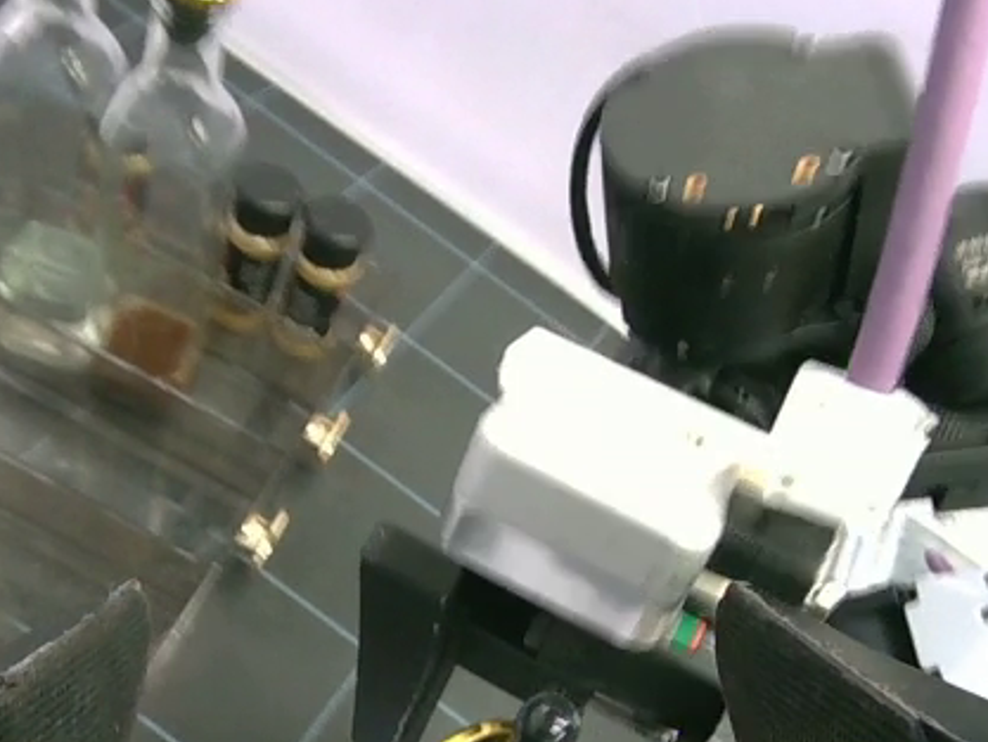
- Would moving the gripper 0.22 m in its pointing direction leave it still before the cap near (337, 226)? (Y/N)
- Y
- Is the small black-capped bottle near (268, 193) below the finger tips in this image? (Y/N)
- N.
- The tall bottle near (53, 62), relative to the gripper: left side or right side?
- Going by the photo, left.
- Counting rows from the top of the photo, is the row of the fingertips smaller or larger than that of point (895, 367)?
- The row number is larger for the fingertips.
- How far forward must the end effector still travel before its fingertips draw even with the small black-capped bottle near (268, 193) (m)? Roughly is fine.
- Looks like 0.39 m.
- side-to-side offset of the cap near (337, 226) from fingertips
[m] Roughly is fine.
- Roughly 0.06 m to the left for the cap near (337, 226).
